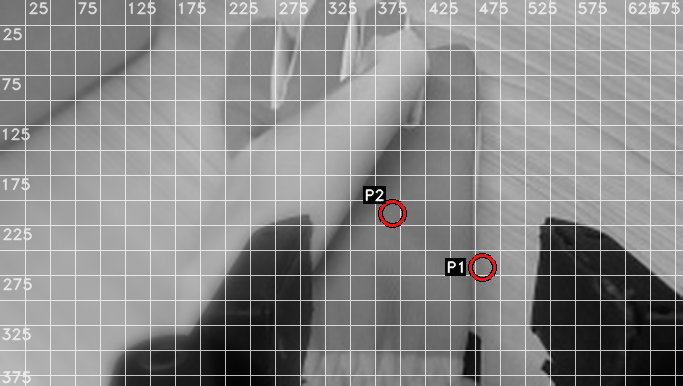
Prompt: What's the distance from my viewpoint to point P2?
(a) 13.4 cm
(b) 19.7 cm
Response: b

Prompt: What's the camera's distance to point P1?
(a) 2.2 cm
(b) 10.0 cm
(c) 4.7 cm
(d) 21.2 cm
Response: d

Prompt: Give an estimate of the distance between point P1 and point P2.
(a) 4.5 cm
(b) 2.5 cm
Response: a

